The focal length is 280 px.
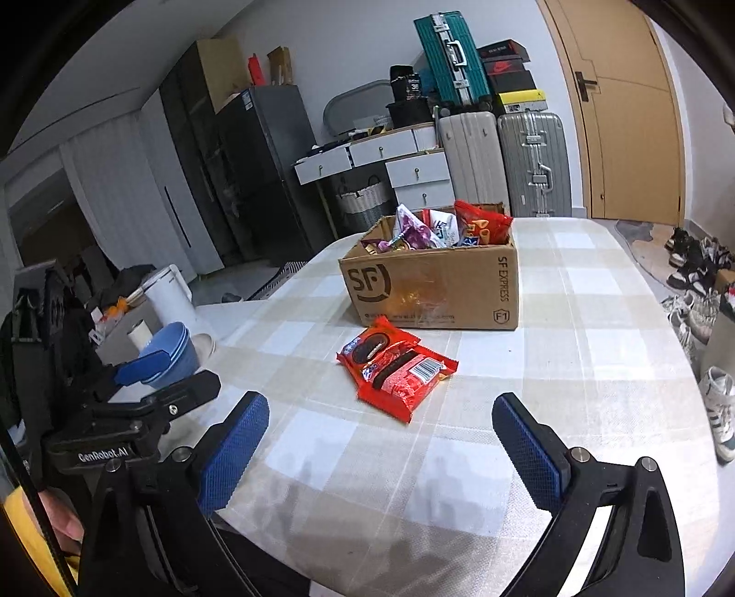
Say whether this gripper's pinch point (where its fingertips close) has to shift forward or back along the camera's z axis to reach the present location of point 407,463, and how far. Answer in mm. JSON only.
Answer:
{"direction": "forward", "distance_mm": 117}

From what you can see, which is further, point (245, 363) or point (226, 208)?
point (226, 208)

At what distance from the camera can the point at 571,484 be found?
54 millimetres

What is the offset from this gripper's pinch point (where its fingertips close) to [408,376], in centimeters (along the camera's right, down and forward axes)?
(2.9, 2.5, 15.9)

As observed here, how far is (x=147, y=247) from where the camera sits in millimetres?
2708

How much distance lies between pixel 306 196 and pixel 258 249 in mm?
887

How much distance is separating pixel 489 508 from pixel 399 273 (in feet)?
0.898

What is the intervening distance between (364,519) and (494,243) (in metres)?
0.310

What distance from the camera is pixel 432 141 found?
143.5 cm

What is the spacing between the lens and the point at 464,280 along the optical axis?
312 millimetres

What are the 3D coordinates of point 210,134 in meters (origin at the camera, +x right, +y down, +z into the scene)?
(-1.712, -1.846, 2.014)

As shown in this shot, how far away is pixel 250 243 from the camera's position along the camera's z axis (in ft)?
9.004

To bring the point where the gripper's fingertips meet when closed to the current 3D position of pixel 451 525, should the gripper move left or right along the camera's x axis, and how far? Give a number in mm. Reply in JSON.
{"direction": "right", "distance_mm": 59}

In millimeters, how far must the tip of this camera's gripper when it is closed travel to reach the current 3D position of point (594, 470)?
97

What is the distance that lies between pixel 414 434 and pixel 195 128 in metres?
3.427

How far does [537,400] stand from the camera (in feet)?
0.815

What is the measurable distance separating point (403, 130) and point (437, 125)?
0.695 feet

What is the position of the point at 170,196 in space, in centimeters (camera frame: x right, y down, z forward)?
(-278.4, -160.3, 273.3)

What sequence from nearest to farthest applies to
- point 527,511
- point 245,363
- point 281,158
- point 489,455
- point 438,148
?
point 527,511
point 489,455
point 245,363
point 438,148
point 281,158

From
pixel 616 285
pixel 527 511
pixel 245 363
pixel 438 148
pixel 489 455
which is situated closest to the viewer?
pixel 527 511

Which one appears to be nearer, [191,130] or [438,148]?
[438,148]

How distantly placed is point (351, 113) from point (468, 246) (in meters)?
2.362

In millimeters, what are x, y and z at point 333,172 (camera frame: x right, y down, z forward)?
(-325, -1024, 1796)

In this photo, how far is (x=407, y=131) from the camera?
4.703 ft

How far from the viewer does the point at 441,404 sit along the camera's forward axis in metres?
0.287

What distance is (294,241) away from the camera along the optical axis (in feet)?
7.911

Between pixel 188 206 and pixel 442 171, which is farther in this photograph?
pixel 188 206
